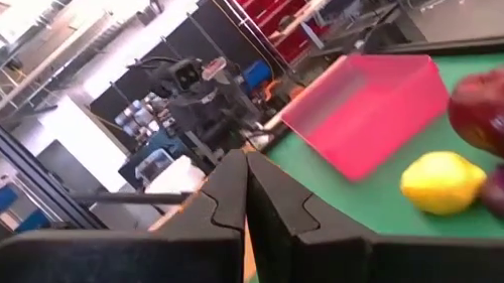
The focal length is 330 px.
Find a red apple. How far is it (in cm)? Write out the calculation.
Pixel: (494, 96)
Edges: (492, 71), (492, 152)
Span in pixels = 152 - 71 = 81 px
Physical span ≈ 7.0 cm
Depth = focal length × physical span / span in pixels = 330 × 7.0 / 81 = 28.5 cm
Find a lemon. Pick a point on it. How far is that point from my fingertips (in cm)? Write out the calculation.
Where the fingertips would meet: pixel (249, 162), depth ≈ 10.9 cm
Lemon: pixel (443, 180), depth ≈ 28.5 cm
Forward = object depth - fingertip depth = 28.5 - 10.9 = 17.6 cm
Right of the fingertips ≈ 18.8 cm
Down from the fingertips ≈ 4.7 cm
Straight-line distance = √(forward² + right² + down²) = √(17.6² + 18.8² + 4.7²) = 26.2 cm
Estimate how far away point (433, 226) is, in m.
0.301
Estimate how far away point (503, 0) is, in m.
2.359
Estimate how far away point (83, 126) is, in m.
4.665
